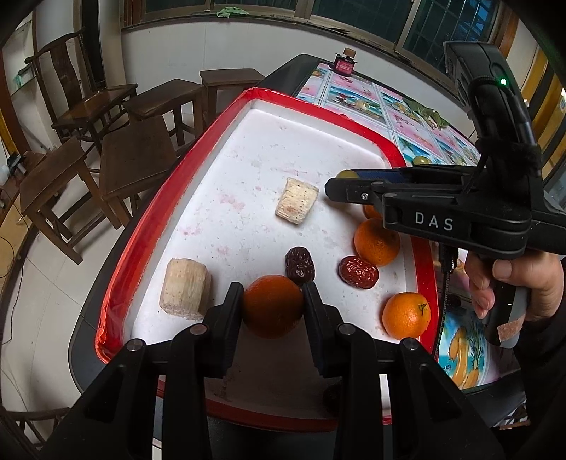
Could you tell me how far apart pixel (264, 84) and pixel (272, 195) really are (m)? 0.292
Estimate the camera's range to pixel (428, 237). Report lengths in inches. 3.2
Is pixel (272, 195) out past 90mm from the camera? Yes.
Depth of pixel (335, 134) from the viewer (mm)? 253
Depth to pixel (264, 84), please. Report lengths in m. 0.338
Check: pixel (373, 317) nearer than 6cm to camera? No.
